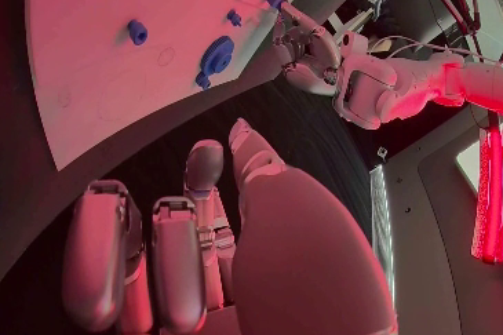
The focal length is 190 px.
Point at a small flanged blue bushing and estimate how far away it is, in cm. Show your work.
Position in the image: (217, 58)
Opposite edges: (196, 79), (232, 41)
Size in the image = sqrt((232 - 196)^2 + (79 - 41)^2) = 52 px
True size ≈ 7.5 cm
Depth = focal length * true size / size in the image = 190 * 7.5 / 52 = 27.4 cm
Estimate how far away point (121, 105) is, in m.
0.177
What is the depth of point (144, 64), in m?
0.159
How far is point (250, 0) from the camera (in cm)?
19.8
